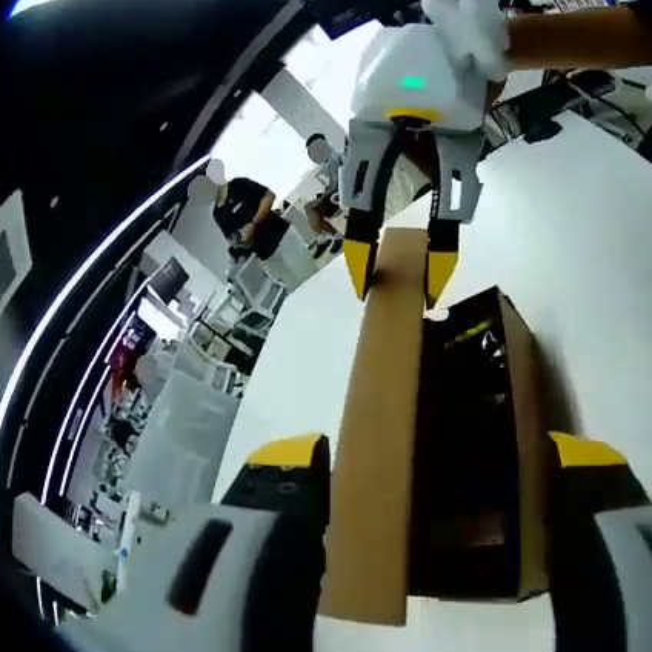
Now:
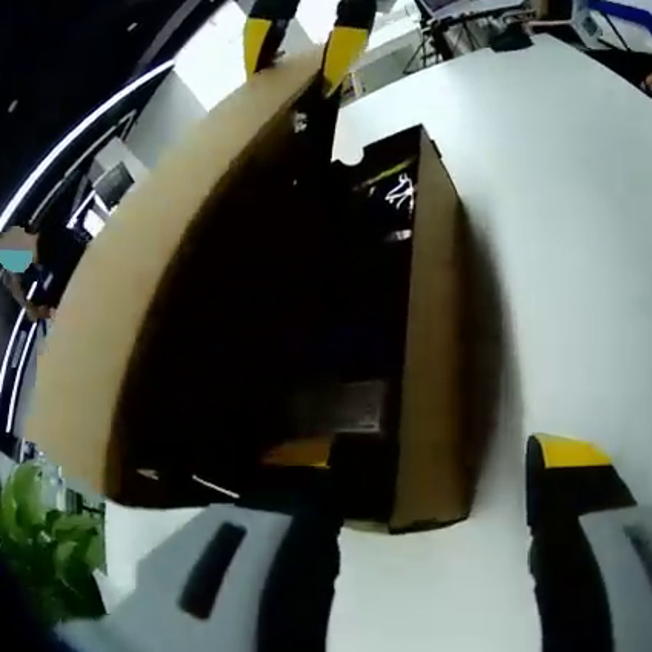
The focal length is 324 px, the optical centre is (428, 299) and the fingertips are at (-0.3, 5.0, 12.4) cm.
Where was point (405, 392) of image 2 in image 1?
[521, 516]
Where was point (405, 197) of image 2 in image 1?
[495, 357]
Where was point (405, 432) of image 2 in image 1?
[523, 540]
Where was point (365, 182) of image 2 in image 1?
[454, 339]
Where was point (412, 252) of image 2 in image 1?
[515, 415]
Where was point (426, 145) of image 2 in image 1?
[505, 306]
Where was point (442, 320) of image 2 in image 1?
[535, 456]
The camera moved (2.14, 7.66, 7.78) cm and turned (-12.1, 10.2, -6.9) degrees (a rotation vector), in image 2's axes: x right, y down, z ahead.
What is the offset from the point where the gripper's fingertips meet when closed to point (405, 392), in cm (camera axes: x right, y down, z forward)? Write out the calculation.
Same point in image 1: (521, 516)
Lens distortion: too large to triangulate
Estimated depth ≈ 13.2 cm
Right of the camera = (x − centre x) × depth ÷ focal length = (405 − 428) × 13.2 ÷ 324 = -0.9 cm
Down from the camera = (y − centre y) × depth ÷ focal length = (392 − 299) × 13.2 ÷ 324 = 3.8 cm
Offset = (right, down, depth) − fingertips = (-0.9, 3.8, 13.2) − (-0.3, 5.0, 12.4) = (-0.6, -1.2, 0.8) cm
Between the fingers? maybe
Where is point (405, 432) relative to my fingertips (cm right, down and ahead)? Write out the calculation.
Same point in image 1: (523, 540)
Lens distortion: too large to triangulate
Estimated depth ≈ 12.4 cm
Right of the camera ≈ -0.9 cm
Down from the camera ≈ 5.4 cm
Offset = (right, down, depth) − fingertips = (-0.9, 5.4, 12.4) − (-0.3, 5.0, 12.4) = (-0.6, 0.4, 0.0) cm
Between the fingers? yes
